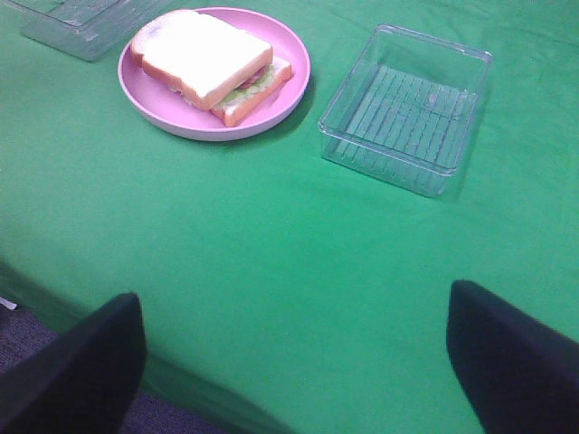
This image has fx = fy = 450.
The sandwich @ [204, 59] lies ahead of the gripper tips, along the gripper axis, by 41cm.
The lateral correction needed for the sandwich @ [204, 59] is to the left.
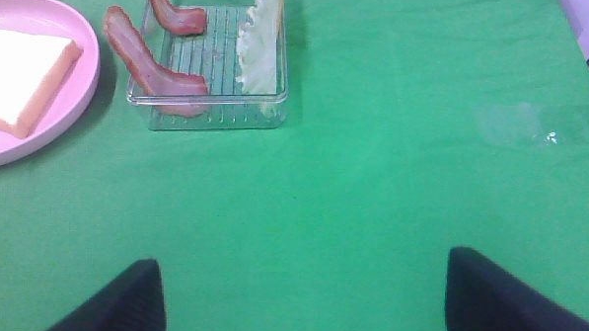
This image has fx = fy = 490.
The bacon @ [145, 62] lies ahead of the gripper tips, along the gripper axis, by 33cm.
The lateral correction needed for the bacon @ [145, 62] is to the left.
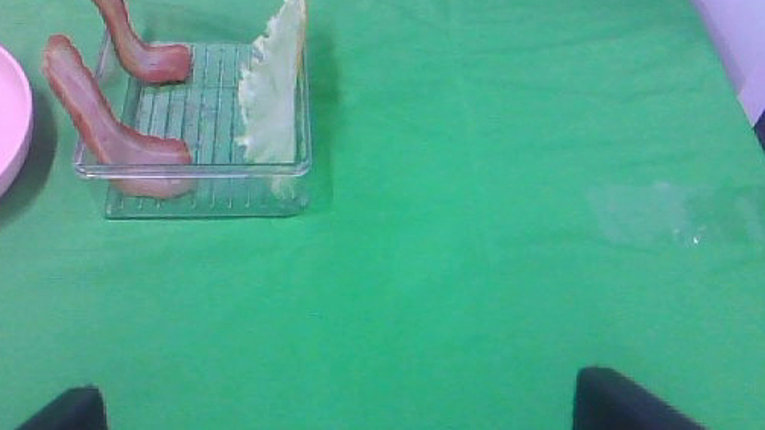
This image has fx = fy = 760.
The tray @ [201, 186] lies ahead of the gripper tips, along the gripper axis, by 33cm.
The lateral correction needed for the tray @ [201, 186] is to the left.
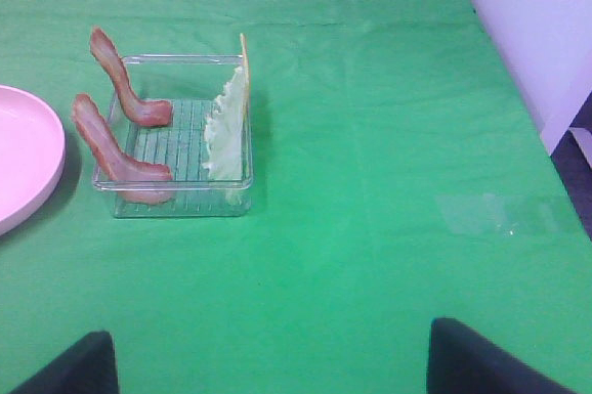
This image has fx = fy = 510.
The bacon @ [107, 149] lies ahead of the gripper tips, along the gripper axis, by 34cm.
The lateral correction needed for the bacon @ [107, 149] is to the left.
